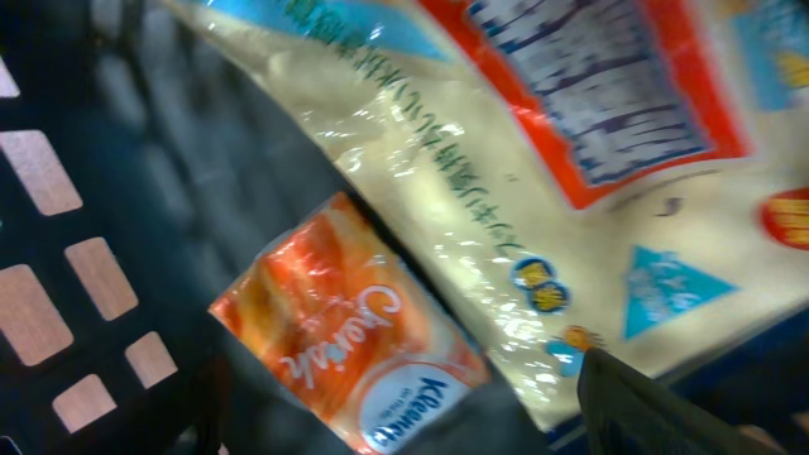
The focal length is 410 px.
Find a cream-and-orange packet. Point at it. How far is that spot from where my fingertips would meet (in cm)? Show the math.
Where the fingertips would meet: at (401, 373), depth: about 9.5 cm
Cream-and-orange packet: at (330, 311), depth: about 12.7 cm
Ahead = object depth - fingertip depth = 12.7 - 9.5 = 3.2 cm
Right of the fingertips: about -2.2 cm
Down from the fingertips: about -0.8 cm
Total distance = sqrt(ahead^2 + right^2 + down^2) = sqrt(3.2^2 + (-2.2)^2 + (-0.8)^2) = 4.0 cm
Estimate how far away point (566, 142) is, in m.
0.10
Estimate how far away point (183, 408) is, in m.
0.08
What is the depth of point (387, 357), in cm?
12.8
